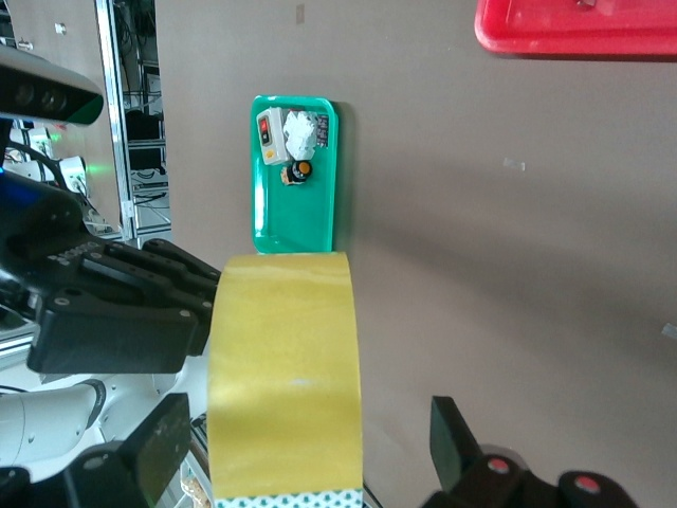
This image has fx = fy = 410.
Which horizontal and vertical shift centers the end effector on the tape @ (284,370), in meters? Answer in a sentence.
Adjust 0.010 m left and 0.019 m up.
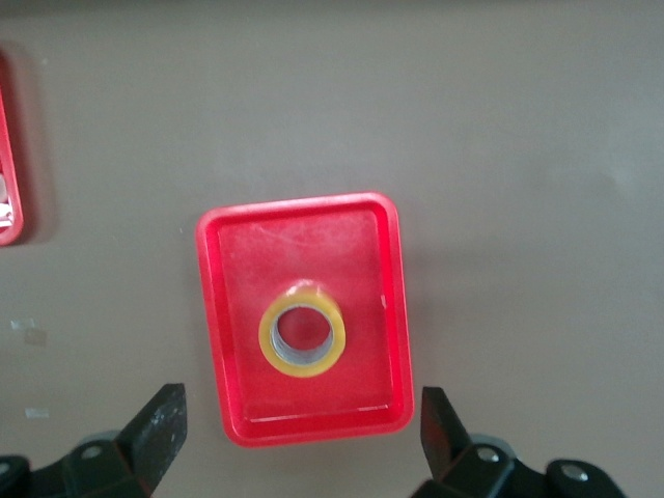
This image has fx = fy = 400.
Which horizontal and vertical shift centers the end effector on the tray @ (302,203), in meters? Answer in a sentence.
Adjust 0.028 m left and 0.078 m up.
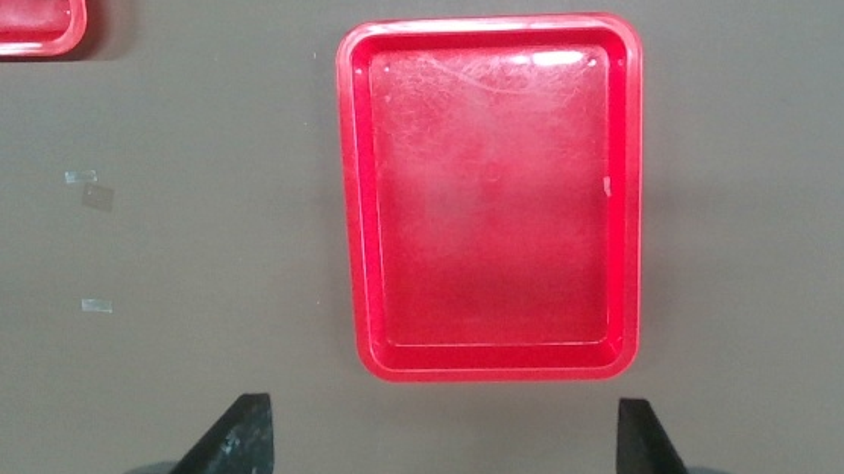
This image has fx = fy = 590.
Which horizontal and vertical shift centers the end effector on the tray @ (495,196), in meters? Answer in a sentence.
Adjust 0.020 m right and 0.014 m up.
